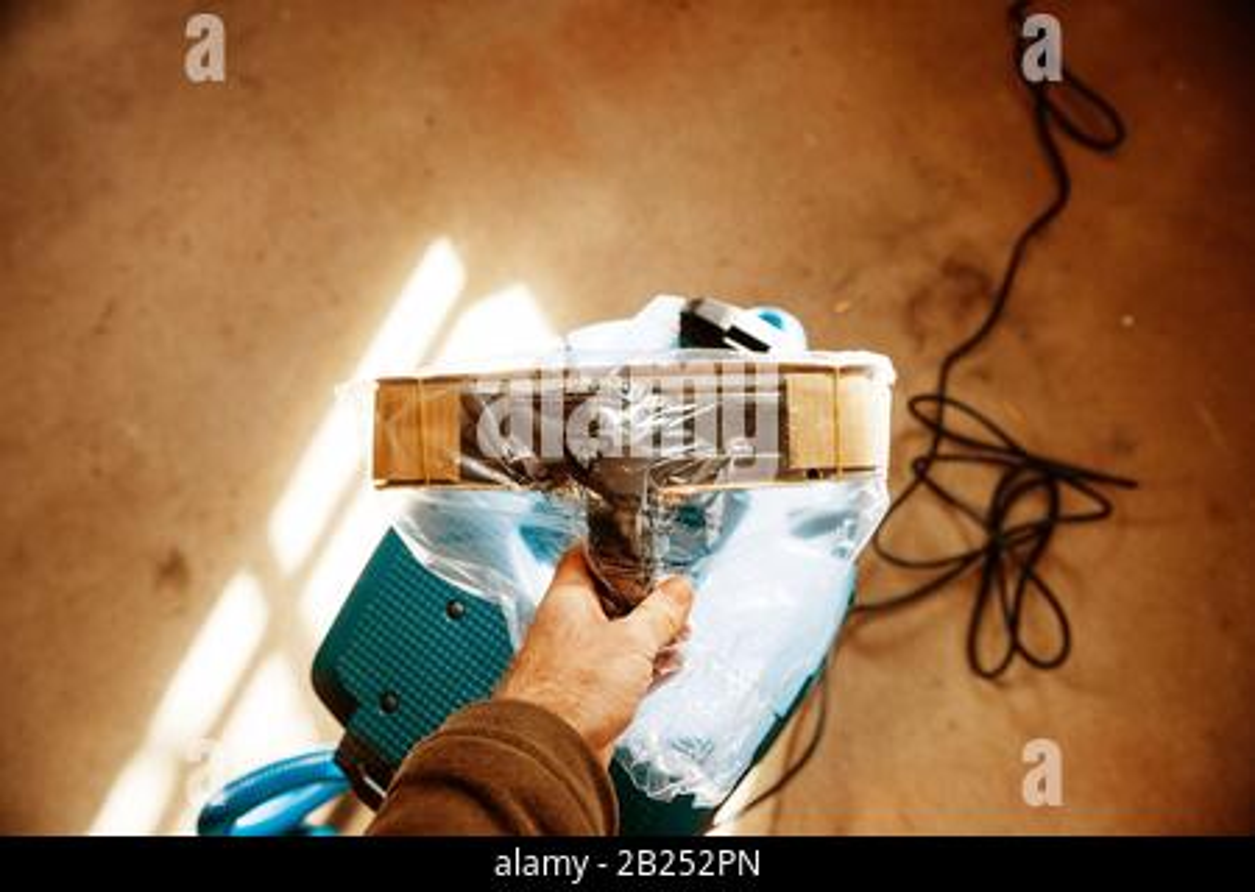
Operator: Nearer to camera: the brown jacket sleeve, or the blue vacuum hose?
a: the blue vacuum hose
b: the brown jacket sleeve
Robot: b
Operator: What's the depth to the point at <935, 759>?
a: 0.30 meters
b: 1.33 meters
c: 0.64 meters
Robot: b
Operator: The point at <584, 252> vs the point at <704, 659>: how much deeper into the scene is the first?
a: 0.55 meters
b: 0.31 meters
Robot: a
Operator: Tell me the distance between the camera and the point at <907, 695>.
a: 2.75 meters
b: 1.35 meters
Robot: b
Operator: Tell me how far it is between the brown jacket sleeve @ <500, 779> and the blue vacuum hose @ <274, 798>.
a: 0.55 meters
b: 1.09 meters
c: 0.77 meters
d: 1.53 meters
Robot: a
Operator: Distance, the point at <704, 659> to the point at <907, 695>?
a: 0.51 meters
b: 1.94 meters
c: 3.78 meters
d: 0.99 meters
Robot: a
